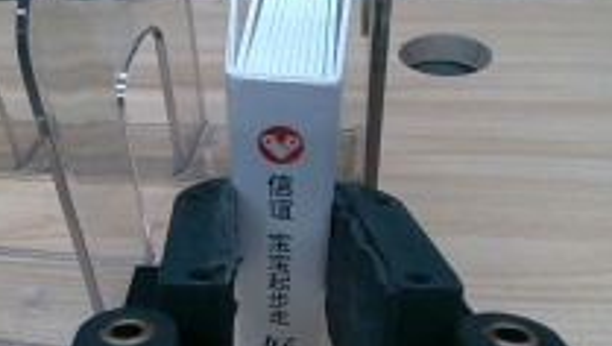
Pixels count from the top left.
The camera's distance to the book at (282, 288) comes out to 0.102 m.
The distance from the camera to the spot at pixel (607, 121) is 0.313 m.
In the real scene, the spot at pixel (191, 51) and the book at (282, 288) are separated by 0.199 m, point to point.
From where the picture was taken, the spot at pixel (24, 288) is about 0.231 m away.
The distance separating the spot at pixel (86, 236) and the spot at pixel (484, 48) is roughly 0.271 m.
